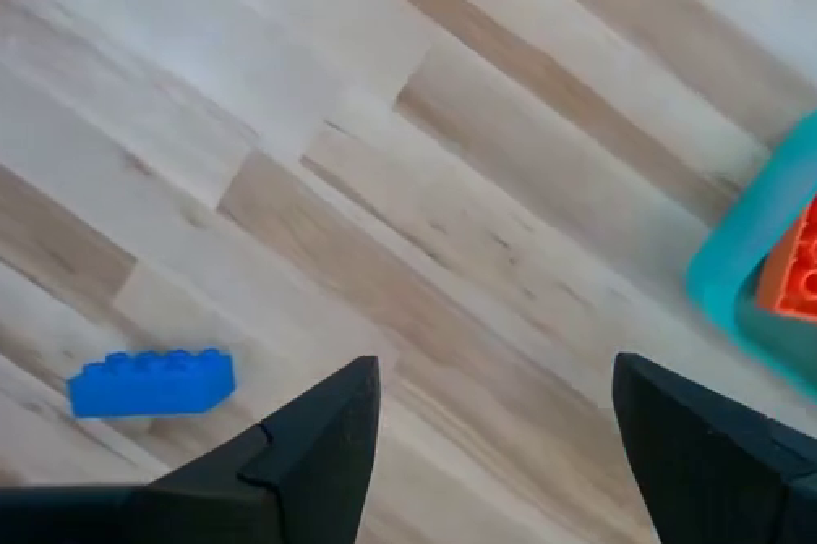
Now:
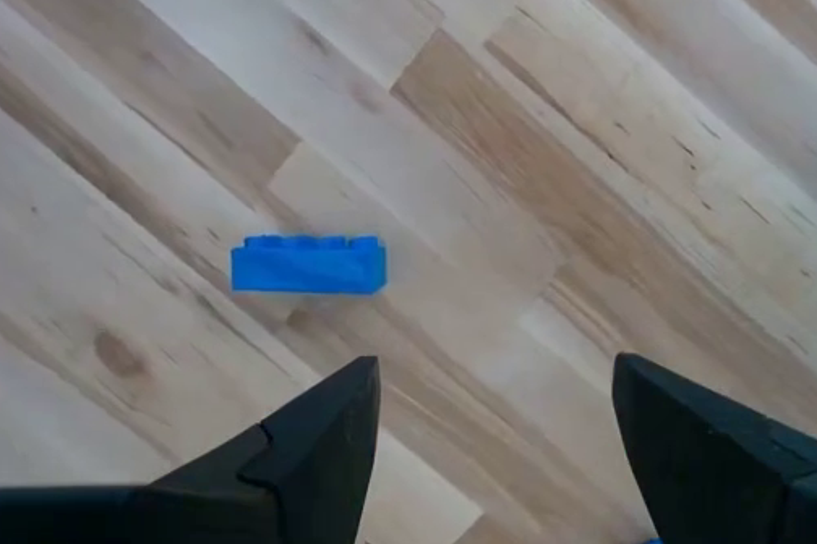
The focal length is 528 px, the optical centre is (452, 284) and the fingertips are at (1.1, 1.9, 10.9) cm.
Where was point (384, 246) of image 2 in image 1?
[230, 354]
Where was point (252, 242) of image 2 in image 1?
[91, 369]
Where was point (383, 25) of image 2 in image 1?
[202, 148]
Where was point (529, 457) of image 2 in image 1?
[391, 540]
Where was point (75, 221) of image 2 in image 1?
out of view
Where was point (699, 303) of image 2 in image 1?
[530, 384]
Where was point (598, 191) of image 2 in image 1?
[424, 289]
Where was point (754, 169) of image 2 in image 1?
[569, 256]
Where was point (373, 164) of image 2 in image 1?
[209, 278]
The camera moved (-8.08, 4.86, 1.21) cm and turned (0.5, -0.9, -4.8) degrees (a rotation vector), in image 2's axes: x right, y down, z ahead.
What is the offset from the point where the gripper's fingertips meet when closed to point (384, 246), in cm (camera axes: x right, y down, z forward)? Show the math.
Same point in image 1: (230, 354)
Lens distortion: small
Corrected for the turn = (230, 354) rotated by (-0.5, 0.9, 4.8) degrees = (234, 340)
Parallax in x = 234 − 384 = -150 px
Pixels from centre = 234 − 452 = -218 px
Depth = (focal length × move right − pixels from centre × move ahead) ÷ parallax = (528 × (-8.08) − (-218) × 1.21) ÷ (-150) = (-4266.24 − (-263.78)) ÷ (-150) = -4002.46 ÷ (-150) = 26.7 cm
Right of the camera = (x − centre x) × depth ÷ focal length = (384 − 452) × 26.7 ÷ 528 = -3.4 cm
Down from the camera = (y − centre y) × depth ÷ focal length = (246 − 284) × 26.7 ÷ 528 = -1.9 cm
Offset = (right, down, depth) − fingertips = (-3.4, -1.9, 26.7) − (1.1, 1.9, 10.9) = (-4.5, -3.8, 15.8) cm
Would the fingertips close on that exact spot? no
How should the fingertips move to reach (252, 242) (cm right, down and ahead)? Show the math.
Same point in image 1: (91, 369)
Lens distortion: small
Corrected for the turn = (91, 369) rotated by (-0.5, 0.9, 4.8) degrees = (97, 343)
Parallax in x = 97 − 252 = -155 px
Pixels from centre = 97 − 452 = -355 px
Depth = (focal length × move right − pixels from centre × move ahead) ÷ parallax = (528 × (-8.08) − (-355) × 1.21) ÷ (-155) = (-4266.24 − (-429.55)) ÷ (-155) = -3836.69 ÷ (-155) = 24.8 cm
Right of the camera = (x − centre x) × depth ÷ focal length = (252 − 452) × 24.8 ÷ 528 = -9.4 cm
Down from the camera = (y − centre y) × depth ÷ focal length = (242 − 284) × 24.8 ÷ 528 = -2.0 cm
Offset = (right, down, depth) − fingertips = (-9.4, -2.0, 24.8) − (1.1, 1.9, 10.9) = (-10.5, -3.9, 13.9) cm
Would the fingertips close on that exact spot? no
